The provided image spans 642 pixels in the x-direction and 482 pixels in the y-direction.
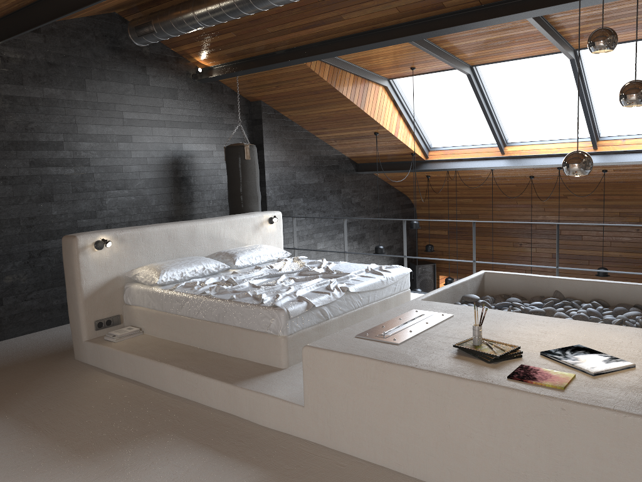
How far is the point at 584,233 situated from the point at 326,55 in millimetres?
6353

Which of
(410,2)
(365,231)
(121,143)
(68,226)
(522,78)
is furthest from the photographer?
(365,231)

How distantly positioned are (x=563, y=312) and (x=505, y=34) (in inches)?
136

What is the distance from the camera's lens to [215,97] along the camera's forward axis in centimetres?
776

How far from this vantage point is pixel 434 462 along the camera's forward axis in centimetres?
275

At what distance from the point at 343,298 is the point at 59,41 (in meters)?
4.25

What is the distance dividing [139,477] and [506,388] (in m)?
1.94

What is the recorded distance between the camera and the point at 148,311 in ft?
15.8

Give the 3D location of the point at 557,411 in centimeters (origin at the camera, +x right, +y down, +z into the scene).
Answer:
(100, 72, 234)

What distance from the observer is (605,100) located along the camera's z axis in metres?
7.26

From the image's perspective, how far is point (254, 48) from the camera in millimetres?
6700

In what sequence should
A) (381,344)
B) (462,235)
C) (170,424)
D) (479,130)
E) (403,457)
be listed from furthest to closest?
(462,235) → (479,130) → (170,424) → (381,344) → (403,457)

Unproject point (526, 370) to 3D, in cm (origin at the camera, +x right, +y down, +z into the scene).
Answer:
(97, 62, 263)

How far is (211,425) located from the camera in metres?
3.52

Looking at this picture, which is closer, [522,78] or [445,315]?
[445,315]

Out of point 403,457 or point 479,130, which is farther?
point 479,130

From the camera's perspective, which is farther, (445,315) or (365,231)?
(365,231)

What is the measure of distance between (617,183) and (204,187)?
20.9ft

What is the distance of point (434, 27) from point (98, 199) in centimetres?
412

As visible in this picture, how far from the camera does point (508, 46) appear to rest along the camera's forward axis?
6.62 m

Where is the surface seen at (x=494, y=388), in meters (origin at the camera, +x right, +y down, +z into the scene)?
(0.78, 0.67, 2.50)

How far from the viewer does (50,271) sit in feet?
19.6

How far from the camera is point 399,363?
2.83 m
